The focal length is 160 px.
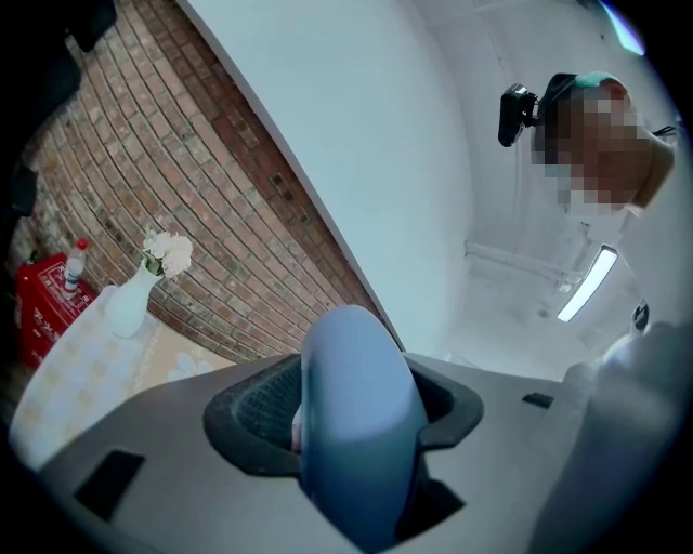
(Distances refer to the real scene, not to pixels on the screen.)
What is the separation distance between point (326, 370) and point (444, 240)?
167.3 cm

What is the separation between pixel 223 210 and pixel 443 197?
4.945 feet

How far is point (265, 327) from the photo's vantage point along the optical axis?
77.6 centimetres

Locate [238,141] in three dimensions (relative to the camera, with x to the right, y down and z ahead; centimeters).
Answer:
(-41.3, -51.6, 45.2)

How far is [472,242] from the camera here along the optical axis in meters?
1.922

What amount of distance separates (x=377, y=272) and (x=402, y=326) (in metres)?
0.739

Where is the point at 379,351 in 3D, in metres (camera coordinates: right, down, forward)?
(0.021, 0.048, 0.098)

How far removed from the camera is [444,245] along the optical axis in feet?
4.709

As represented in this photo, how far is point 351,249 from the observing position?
767 mm

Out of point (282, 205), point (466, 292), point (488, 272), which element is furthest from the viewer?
point (466, 292)

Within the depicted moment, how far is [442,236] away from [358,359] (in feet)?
5.199

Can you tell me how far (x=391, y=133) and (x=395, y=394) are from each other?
3.360 ft

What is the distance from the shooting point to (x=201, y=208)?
46.4cm

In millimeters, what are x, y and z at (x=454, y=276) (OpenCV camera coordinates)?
(1405, 13, 1918)

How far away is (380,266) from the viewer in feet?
3.085

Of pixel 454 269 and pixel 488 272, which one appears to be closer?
pixel 454 269

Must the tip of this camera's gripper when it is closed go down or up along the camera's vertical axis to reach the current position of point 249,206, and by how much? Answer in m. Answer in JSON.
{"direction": "up", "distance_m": 0.331}

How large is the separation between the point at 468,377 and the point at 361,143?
32.76 inches

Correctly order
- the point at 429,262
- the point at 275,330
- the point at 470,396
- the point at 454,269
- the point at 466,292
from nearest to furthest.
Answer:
the point at 470,396
the point at 275,330
the point at 429,262
the point at 454,269
the point at 466,292

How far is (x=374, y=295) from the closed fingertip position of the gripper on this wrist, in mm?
945

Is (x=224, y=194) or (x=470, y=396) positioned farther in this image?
(x=224, y=194)

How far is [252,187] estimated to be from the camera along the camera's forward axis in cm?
55.2

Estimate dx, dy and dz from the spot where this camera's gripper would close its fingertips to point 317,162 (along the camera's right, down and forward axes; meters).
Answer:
(-0.115, -0.473, 0.423)

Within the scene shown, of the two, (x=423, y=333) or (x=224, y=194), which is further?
(x=423, y=333)

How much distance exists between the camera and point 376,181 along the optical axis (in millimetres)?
722

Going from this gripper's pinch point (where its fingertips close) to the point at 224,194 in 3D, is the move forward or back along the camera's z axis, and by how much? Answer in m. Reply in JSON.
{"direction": "forward", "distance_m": 0.389}

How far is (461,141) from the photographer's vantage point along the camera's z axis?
1.178 metres
